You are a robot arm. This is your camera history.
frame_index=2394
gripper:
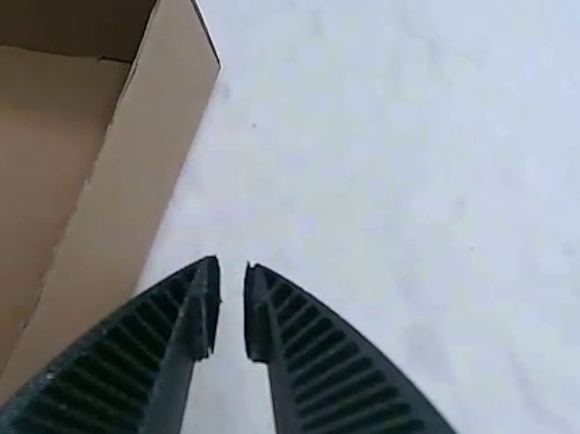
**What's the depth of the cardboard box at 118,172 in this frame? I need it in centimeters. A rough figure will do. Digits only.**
18

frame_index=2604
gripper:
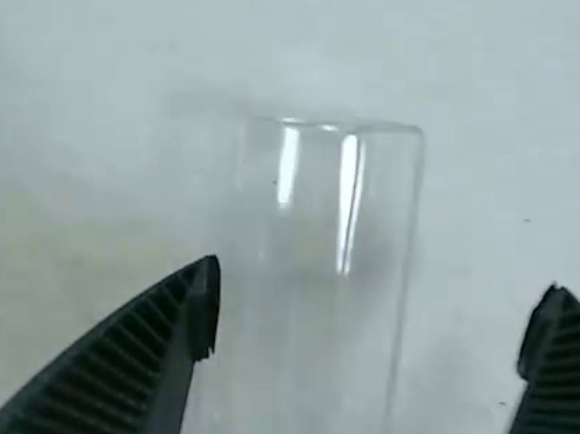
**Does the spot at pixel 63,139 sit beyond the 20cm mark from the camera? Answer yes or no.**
No

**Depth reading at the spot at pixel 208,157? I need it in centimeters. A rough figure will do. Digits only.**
15

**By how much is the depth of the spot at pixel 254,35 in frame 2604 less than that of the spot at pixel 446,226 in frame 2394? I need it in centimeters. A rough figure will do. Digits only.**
6

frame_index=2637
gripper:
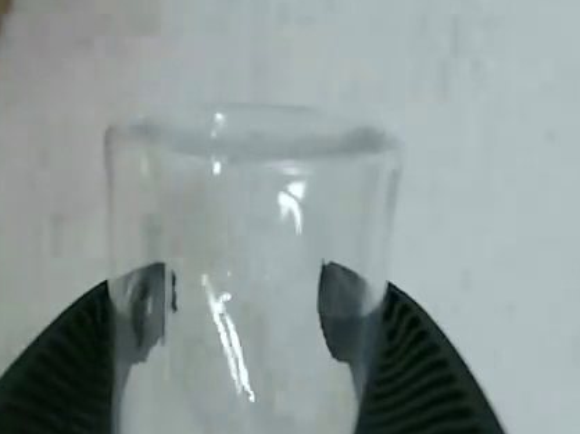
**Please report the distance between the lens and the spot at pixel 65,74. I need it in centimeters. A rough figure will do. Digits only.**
22

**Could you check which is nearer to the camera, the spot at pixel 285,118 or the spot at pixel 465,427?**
spot at pixel 465,427

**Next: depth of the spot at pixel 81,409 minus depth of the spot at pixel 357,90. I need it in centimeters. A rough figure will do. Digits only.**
-16

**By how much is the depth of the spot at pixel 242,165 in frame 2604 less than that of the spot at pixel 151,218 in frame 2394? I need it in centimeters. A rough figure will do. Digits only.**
6

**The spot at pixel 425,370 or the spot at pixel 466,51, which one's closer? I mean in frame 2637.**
spot at pixel 425,370

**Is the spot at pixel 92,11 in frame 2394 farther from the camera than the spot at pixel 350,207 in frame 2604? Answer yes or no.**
Yes

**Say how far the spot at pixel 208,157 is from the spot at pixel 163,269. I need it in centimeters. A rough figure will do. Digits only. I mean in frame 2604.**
3

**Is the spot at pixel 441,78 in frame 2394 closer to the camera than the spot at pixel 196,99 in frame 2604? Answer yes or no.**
No

